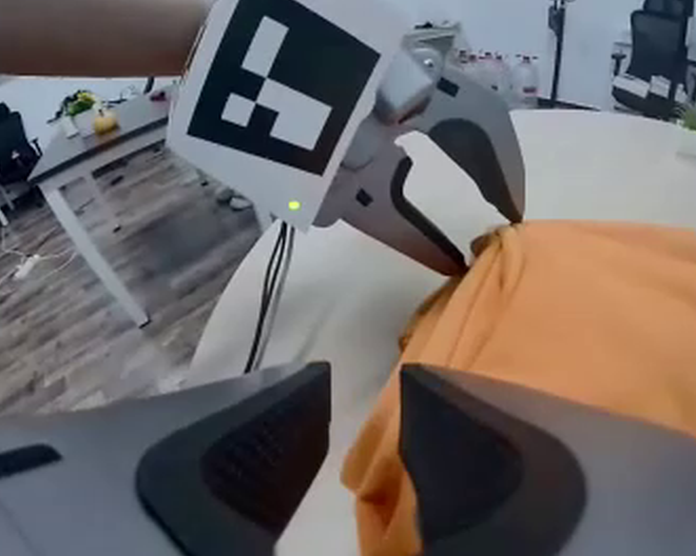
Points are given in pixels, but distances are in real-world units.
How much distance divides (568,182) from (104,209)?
2444mm

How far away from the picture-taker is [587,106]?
2.095 meters

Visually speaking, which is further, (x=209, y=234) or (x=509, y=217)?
(x=209, y=234)

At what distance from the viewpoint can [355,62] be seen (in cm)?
9.0

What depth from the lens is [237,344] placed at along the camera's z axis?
0.238 m

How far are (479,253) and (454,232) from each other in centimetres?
11.5

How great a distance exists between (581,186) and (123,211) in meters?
2.634

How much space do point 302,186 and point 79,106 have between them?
1450 mm

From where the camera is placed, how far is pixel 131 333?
1265 mm

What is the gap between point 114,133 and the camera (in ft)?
2.881

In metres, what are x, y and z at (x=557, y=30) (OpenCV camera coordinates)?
(1.762, -1.994, 1.804)

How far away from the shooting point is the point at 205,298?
4.532 ft

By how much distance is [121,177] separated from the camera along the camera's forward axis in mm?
2551

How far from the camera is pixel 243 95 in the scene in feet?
0.277

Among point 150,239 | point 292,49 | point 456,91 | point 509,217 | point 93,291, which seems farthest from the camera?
point 150,239

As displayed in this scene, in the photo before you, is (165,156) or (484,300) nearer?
(484,300)

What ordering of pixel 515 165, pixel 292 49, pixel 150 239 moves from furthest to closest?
pixel 150 239
pixel 515 165
pixel 292 49

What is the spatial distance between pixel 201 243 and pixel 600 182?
1.768 metres

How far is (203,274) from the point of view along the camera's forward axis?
1498 mm

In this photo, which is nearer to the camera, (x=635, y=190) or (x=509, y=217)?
(x=509, y=217)

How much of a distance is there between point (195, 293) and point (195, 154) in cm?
147.3

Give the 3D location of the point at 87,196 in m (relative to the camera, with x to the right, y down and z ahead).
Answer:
(-2.340, -0.616, 2.353)

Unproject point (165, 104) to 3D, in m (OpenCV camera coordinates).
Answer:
(-0.749, -0.663, 1.057)
